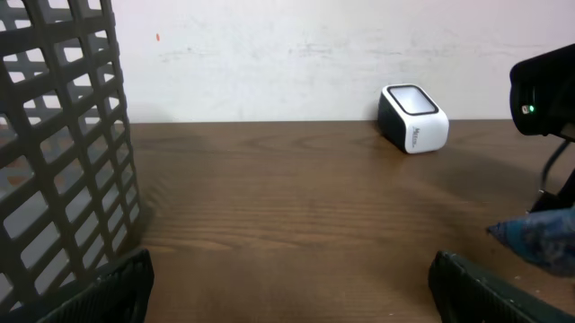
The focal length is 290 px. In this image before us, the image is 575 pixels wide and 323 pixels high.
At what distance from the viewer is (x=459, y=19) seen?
54.8 cm

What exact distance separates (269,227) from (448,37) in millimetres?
510

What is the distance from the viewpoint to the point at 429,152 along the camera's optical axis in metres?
0.512

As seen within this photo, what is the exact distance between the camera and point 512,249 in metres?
0.209

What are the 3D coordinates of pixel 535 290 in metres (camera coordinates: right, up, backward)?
(0.239, -0.125, -0.281)

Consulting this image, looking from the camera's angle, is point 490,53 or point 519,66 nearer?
point 519,66

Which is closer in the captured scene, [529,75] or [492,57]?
[529,75]

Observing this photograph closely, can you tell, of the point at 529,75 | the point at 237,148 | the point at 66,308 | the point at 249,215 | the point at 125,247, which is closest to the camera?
the point at 66,308

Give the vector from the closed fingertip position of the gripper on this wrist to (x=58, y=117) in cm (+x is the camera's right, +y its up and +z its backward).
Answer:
(-14.5, 6.2, -8.7)

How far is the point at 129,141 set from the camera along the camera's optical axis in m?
0.294

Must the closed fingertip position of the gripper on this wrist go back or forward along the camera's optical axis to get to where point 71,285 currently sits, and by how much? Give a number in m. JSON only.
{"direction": "back", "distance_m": 0.026}

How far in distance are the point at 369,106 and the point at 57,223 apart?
0.569 m

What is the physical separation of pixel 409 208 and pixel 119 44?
0.569m

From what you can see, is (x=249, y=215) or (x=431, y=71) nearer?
(x=249, y=215)

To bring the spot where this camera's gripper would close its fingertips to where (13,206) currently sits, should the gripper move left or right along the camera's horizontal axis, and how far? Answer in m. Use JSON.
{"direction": "left", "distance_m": 0.142}

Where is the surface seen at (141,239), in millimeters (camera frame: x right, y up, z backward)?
(-171, -89, -334)

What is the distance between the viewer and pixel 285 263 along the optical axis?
308mm

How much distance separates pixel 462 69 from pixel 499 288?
656 mm

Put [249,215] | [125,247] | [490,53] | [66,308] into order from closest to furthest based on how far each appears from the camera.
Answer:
[66,308], [125,247], [249,215], [490,53]

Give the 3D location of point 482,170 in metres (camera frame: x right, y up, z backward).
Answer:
(0.309, -0.013, -0.465)

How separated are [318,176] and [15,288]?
0.354 meters

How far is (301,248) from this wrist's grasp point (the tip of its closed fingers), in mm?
239

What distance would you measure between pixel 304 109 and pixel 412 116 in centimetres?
22.6

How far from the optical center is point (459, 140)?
0.553 m

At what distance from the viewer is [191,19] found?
1.706ft

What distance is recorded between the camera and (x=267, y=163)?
47.9cm

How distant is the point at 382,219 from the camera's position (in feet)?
1.201
